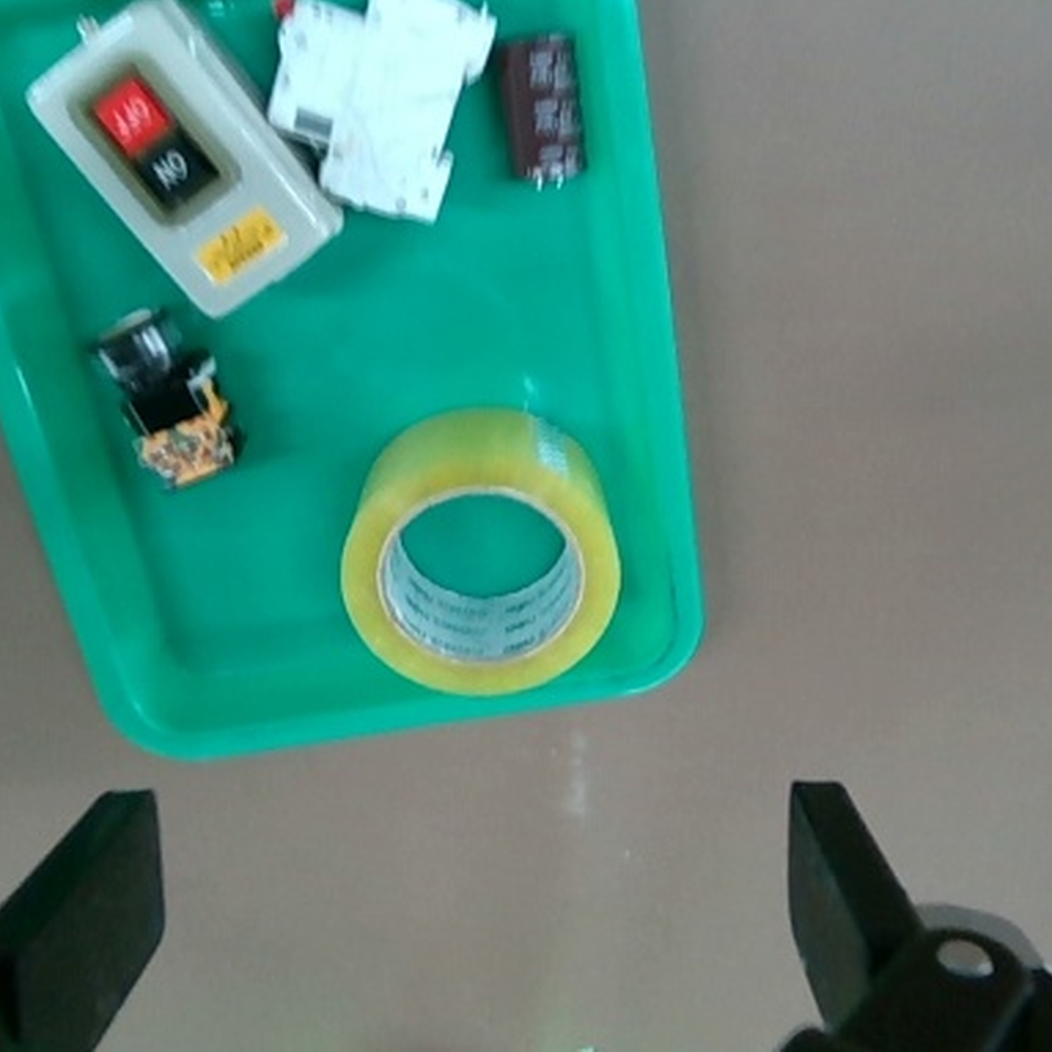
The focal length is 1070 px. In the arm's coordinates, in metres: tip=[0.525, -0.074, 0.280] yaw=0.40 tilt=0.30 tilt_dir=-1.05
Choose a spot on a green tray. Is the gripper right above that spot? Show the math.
Green tray: pixel (528, 303)
Where the gripper would land: (492, 289)
Gap right in the picture ≈ 0.013 m
Gap up in the picture ≈ -0.007 m
Picture right, in the arm's axes = (cos(yaw), sin(yaw)) = (cos(0.40), sin(0.40)) = (0.921, 0.389)
Picture up, in the arm's axes = (-sin(yaw), cos(yaw)) = (-0.389, 0.921)
Move = gap right · picture right + gap up · picture up = 0.013 · (0.921, 0.389) + (-0.007) · (-0.389, 0.921) = (0.015, -0.001) m
Goal = tip + move = (0.525, -0.074) + (0.015, -0.001) = (0.540, -0.075) m
Length of the move = √(0.015² + (-0.001)²) = 0.015 m
Lined up (within 0.02 m)? 0.015 < 0.02, so yes
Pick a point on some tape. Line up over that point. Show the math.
Tape: pixel (457, 641)
Where the gripper would land: (492, 289)
Gap right in the picture ≈ -0.021 m
Gap up in the picture ≈ -0.141 m
Picture right, in the arm's axes = (cos(yaw), sin(yaw)) = (cos(0.40), sin(0.40)) = (0.921, 0.389)
Picture up, in the arm's axes = (-sin(yaw), cos(yaw)) = (-0.389, 0.921)
Move = gap right · picture right + gap up · picture up = -0.021 · (0.921, 0.389) + (-0.141) · (-0.389, 0.921) = (0.036, -0.138) m
Goal = tip + move = (0.525, -0.074) + (0.036, -0.138) = (0.561, -0.212) m
Length of the move = √(0.036² + (-0.138)²) = 0.143 m
Lined up before moving (within 0.02 m)? 0.143 ≥ 0.02, so no
